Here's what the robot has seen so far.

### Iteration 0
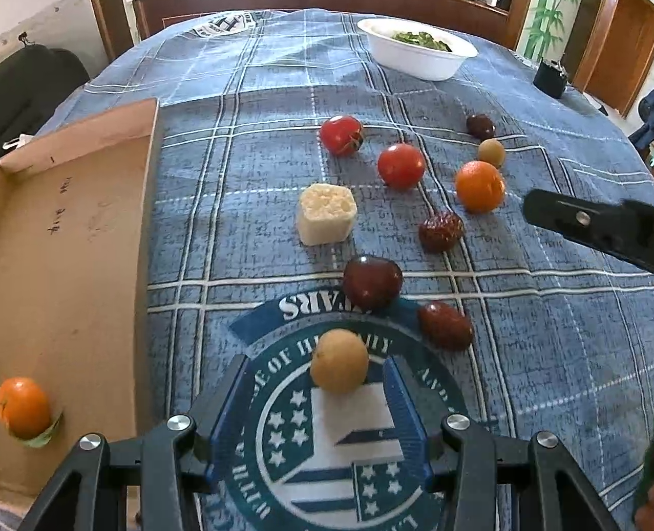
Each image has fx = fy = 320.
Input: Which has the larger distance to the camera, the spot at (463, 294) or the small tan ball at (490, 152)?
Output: The more distant is the small tan ball at (490, 152).
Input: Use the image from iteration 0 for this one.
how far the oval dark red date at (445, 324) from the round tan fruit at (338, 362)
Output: The distance is about 5.7 cm.

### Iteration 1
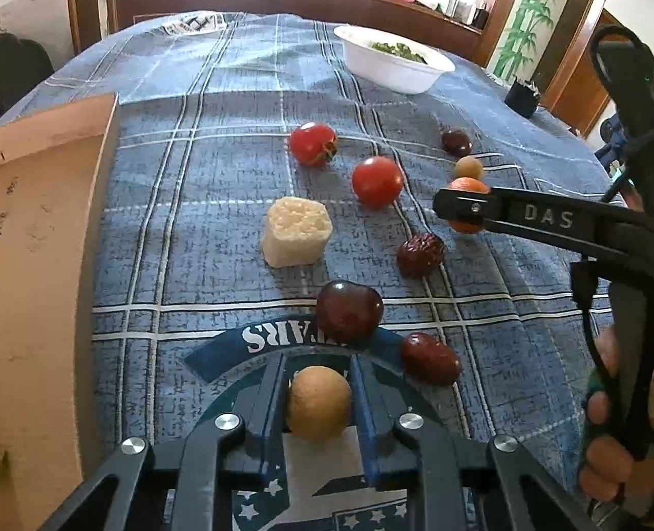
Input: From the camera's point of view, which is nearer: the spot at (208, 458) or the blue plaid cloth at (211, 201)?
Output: Pretty sure it's the spot at (208, 458).
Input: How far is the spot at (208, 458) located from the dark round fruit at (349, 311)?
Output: Straight line: 8.5 cm.
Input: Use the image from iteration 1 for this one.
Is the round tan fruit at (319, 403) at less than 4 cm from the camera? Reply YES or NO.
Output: NO
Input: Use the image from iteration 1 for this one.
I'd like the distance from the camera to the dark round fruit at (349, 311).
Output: 13.2 cm, roughly.

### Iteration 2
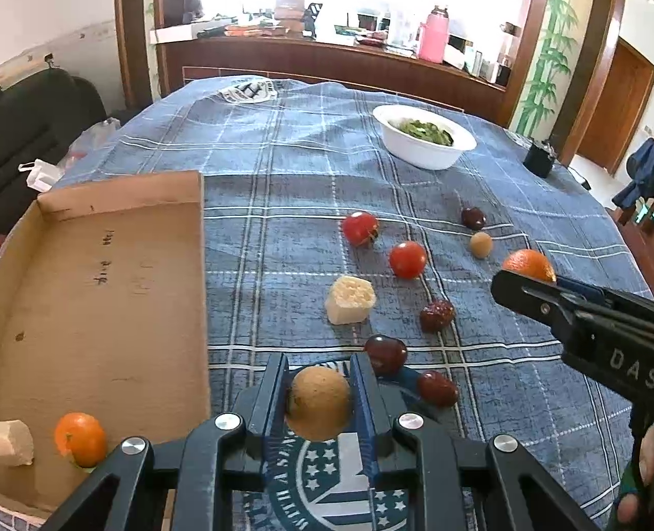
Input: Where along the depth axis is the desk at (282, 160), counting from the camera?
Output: Roughly 37.4 cm from the viewpoint.

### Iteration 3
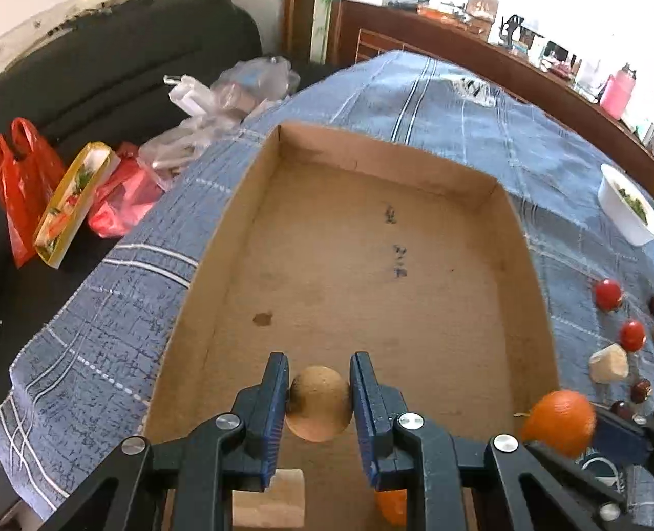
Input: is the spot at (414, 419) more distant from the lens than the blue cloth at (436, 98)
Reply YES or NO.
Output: NO
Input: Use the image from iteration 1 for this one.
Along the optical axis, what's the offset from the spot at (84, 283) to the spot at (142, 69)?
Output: 17.6 cm farther.
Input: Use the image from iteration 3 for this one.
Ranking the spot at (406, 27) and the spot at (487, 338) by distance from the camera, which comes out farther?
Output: I think the spot at (406, 27).
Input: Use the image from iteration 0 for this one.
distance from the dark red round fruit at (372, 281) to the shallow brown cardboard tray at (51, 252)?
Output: 22.2 cm
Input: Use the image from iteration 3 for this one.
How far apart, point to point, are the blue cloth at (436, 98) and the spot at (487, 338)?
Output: 37.5 cm
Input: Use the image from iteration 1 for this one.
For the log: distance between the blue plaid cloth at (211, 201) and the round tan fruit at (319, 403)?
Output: The distance is about 13.3 cm.
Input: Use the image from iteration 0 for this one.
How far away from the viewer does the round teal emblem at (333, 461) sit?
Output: 12.0 cm from the camera.
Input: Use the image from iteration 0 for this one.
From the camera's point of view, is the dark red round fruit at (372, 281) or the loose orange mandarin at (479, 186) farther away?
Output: the loose orange mandarin
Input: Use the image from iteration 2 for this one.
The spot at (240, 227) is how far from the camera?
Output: I'd say 28.9 cm.
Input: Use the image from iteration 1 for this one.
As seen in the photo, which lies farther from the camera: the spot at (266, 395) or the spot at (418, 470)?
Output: The spot at (266, 395) is further away.
